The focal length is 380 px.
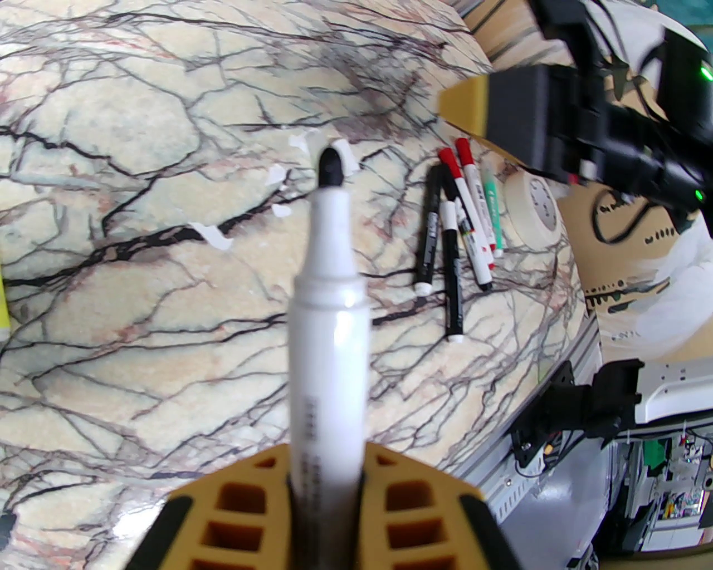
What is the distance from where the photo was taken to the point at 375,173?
0.34m

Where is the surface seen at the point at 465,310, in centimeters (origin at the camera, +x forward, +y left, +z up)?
(35.8, -14.4, -3.7)

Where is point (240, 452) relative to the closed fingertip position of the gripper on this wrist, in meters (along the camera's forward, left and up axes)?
(0.126, 0.049, -0.071)

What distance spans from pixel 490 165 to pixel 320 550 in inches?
19.55

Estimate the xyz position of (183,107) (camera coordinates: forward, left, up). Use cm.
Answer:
(25.0, 10.8, 12.8)

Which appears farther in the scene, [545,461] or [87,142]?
[545,461]

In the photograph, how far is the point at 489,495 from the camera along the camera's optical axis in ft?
1.06

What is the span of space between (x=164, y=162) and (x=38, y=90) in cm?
13.3

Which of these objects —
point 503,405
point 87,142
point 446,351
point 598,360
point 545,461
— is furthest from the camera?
point 598,360

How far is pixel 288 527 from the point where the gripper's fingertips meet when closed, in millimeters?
38

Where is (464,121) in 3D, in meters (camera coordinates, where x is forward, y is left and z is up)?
(0.178, -0.076, 0.082)

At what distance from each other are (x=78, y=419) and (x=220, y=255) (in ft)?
0.47

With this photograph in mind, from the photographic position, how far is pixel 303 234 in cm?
28.0

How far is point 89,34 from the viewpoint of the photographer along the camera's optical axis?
8.44 inches

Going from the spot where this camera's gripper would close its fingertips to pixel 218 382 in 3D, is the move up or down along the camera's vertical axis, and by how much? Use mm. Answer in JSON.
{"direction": "down", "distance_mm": 23}

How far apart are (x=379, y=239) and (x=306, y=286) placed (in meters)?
0.26

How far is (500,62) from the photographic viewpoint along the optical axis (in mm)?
622

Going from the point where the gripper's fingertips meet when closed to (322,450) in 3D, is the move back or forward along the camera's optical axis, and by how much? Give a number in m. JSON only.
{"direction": "back", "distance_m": 0.031}

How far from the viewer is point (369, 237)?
12.29 inches

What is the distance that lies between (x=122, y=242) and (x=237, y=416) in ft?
0.44

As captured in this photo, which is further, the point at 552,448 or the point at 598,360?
the point at 598,360

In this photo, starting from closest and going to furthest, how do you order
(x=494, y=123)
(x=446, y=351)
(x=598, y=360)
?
1. (x=494, y=123)
2. (x=446, y=351)
3. (x=598, y=360)

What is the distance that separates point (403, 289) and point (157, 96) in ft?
0.85

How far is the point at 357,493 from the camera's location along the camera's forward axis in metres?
0.07

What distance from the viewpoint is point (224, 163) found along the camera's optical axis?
0.849 feet

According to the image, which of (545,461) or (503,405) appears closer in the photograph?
(503,405)

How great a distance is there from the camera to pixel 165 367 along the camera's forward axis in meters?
0.21
